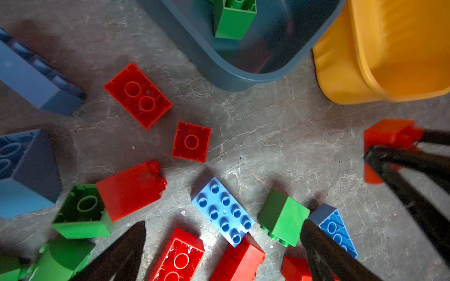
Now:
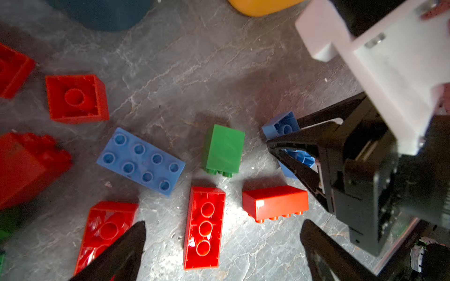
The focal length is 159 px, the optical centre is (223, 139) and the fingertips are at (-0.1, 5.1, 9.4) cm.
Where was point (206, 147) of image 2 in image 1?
[272, 211]
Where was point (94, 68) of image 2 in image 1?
[202, 114]
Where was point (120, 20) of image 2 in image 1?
[232, 86]
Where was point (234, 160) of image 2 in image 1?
[294, 234]
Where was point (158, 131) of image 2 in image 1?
[233, 179]
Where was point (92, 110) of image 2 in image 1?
[200, 156]
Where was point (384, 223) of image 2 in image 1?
out of view
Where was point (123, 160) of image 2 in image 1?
[212, 206]
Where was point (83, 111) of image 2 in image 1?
[194, 155]
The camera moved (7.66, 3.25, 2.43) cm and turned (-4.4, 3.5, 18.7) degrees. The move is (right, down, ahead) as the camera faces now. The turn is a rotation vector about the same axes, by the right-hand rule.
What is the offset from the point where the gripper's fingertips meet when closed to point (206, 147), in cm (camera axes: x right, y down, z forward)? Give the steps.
Same point in image 1: (272, 211)
Lens distortion: small
Without the rotation = (272, 211) rotated by (4.4, -3.5, -18.7) degrees = (278, 179)
Disparity in x = 278 - 206 = 72 px
Pixels from centre = 278 - 223 = 55 px
Depth = (focal length · move right - pixels from centre · move ahead) / disparity = (159 · 7.66 - 55 · 2.43) / 72 = (1217.94 - 133.65) / 72 = 1084.29 / 72 = 15.1 cm
Right of the camera = (x - centre x) · depth / focal length = (206 - 223) · 15.1 / 159 = -1.6 cm
Down from the camera = (y - centre y) · depth / focal length = (147 - 139) · 15.1 / 159 = 0.8 cm
From the fingertips = (right, down, depth) - fingertips = (-1.6, 0.8, 15.1) - (-0.1, 5.1, 9.4) = (-1.5, -4.3, 5.7) cm
Between the fingers? no
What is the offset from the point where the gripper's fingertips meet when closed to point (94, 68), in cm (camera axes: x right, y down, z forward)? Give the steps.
Same point in image 1: (202, 114)
Lens distortion: small
Without the rotation = (202, 114) rotated by (4.4, -3.5, -18.7) degrees = (183, 111)
Disparity in x = 183 - 94 = 89 px
Pixels from centre = 183 - 223 = -40 px
Depth = (focal length · move right - pixels from centre · move ahead) / disparity = (159 · 7.66 - (-40) · 2.43) / 89 = (1217.94 - (-97.2)) / 89 = 1315.14 / 89 = 14.8 cm
Right of the camera ≈ -12.1 cm
Down from the camera ≈ -6.2 cm
From the fingertips = (right, down, depth) - fingertips = (-12.1, -6.2, 14.8) - (-0.1, 5.1, 9.4) = (-12.0, -11.3, 5.4) cm
Between the fingers? no
